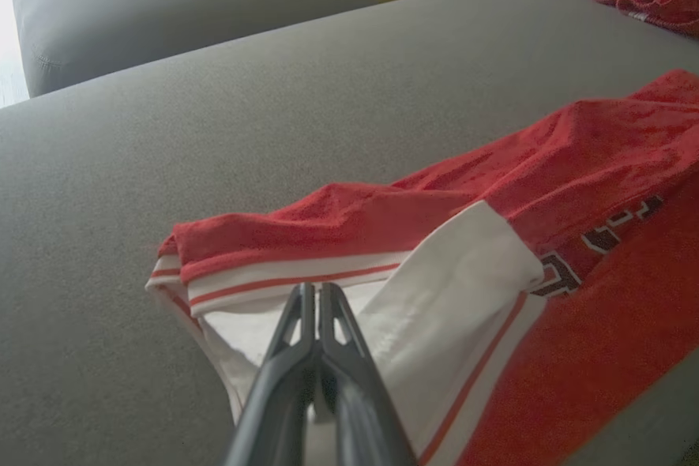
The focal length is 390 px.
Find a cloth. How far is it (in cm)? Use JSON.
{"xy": [643, 178], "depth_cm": 22.0}
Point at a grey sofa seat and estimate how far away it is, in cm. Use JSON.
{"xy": [113, 13], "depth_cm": 52.8}
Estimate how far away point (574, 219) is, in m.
0.208
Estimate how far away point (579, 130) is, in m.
0.241
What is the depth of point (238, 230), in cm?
18.8
